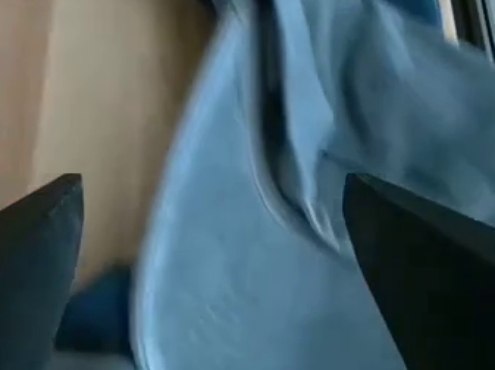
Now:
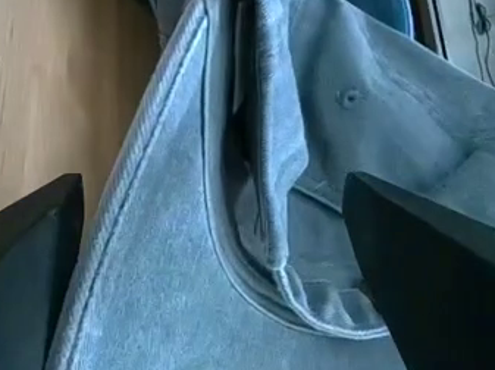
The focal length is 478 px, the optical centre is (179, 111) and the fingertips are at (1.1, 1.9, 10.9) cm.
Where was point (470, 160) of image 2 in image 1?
[487, 130]
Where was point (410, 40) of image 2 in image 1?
[447, 36]
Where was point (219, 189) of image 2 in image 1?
[260, 149]
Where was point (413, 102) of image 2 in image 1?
[437, 87]
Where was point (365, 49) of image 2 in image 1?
[401, 44]
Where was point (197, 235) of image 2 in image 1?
[244, 179]
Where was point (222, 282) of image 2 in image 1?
[263, 212]
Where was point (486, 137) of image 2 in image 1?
out of view
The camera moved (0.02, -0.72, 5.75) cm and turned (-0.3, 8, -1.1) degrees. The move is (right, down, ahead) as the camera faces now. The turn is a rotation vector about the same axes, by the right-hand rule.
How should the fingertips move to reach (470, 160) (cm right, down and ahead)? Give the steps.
Same point in image 1: (487, 130)
Lens distortion: small
Corrected for the turn = (487, 130) rotated by (0.3, -8, 1.1) degrees = (399, 131)
Disparity in x = 399 − 470 = -71 px
Pixels from centre = 399 − 179 = 220 px
Depth = (focal length × move right − pixels from centre × move ahead) / disparity = (478 × 0.02 − 220 × 5.75) / (-71) = (9.56 − 1265) / (-71) = -1255.44 / (-71) = 17.7 cm
Right of the camera = (x − centre x) × depth / focal length = (470 − 179) × 17.7 / 478 = 10.8 cm
Down from the camera = (y − centre y) × depth / focal length = (160 − 111) × 17.7 / 478 = 1.8 cm
Offset = (right, down, depth) − fingertips = (10.8, 1.8, 17.7) − (1.1, 1.9, 10.9) = (9.7, -0.1, 6.8) cm
Would closing now pinch that exact spot? no
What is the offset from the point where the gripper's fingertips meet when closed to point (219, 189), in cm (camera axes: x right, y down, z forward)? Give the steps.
Same point in image 1: (260, 149)
Lens distortion: small
Corrected for the turn = (260, 149) rotated by (0.3, -8, 1.1) degrees = (192, 147)
Disparity in y = 147 − 189 = -42 px
Pixels from centre = 147 − 111 = 36 px
Depth = (focal length × move down − pixels from centre × move ahead) / disparity = (478 × (-0.72) − 36 × 5.75) / (-42) = (-344.16 − 207) / (-42) = -551.16 / (-42) = 13.1 cm
Right of the camera = (x − centre x) × depth / focal length = (219 − 179) × 13.1 / 478 = 1.1 cm
Down from the camera = (y − centre y) × depth / focal length = (189 − 111) × 13.1 / 478 = 2.1 cm
Offset = (right, down, depth) − fingertips = (1.1, 2.1, 13.1) − (1.1, 1.9, 10.9) = (0.0, 0.2, 2.2) cm
Would closing now pinch that exact spot? no
